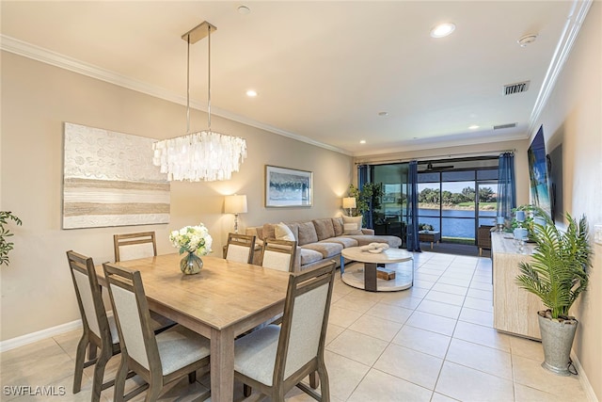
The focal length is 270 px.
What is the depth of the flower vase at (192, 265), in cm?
225.0
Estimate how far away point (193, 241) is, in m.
2.27
